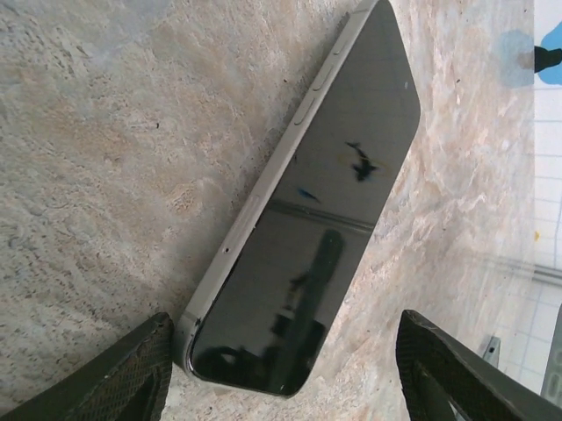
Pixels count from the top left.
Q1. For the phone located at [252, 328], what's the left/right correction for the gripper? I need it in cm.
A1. 1.0 cm left.

